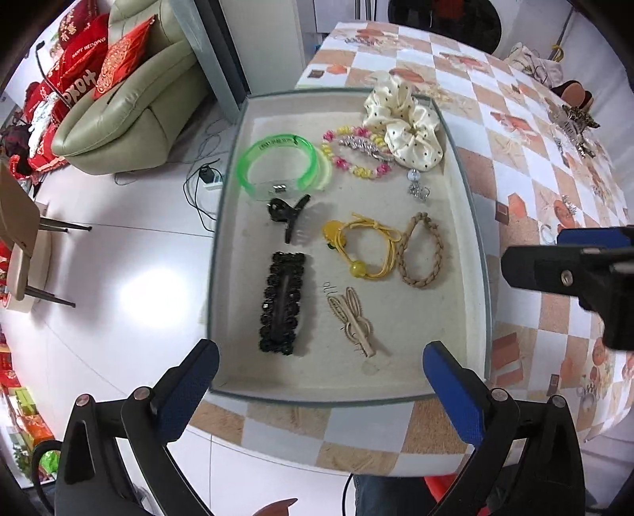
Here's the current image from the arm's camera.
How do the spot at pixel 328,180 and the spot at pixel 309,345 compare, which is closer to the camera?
spot at pixel 309,345

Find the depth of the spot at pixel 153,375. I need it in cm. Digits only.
73.8

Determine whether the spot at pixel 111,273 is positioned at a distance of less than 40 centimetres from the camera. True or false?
False

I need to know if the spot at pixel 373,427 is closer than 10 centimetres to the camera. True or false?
False

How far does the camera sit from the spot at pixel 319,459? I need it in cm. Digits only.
16.1

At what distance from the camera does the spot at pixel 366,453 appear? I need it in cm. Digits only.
15.9

